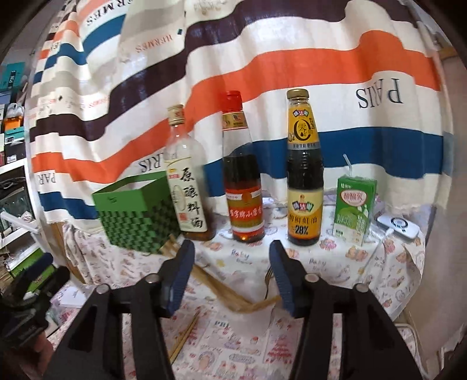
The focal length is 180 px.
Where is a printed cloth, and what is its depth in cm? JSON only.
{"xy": [336, 269], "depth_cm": 25.1}
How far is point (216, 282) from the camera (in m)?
0.260
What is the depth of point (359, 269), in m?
0.242
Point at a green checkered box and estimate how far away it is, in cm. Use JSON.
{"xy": [137, 216], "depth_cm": 28.4}
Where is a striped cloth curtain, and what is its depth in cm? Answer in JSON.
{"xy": [292, 58], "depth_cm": 19.9}
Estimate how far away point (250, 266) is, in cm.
29.1
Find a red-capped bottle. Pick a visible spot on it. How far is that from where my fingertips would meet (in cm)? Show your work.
Where the fingertips would meet: pixel (233, 246), depth ≈ 12.9 cm
Red-capped bottle: pixel (244, 187), depth ≈ 27.8 cm
Forward = object depth - fingertip depth = 27.8 - 12.9 = 14.9 cm
Right of the fingertips ≈ 1.7 cm
Down from the fingertips ≈ -5.2 cm
Total distance = sqrt(forward^2 + right^2 + down^2) = sqrt(14.9^2 + 1.7^2 + (-5.2)^2) = 15.9 cm
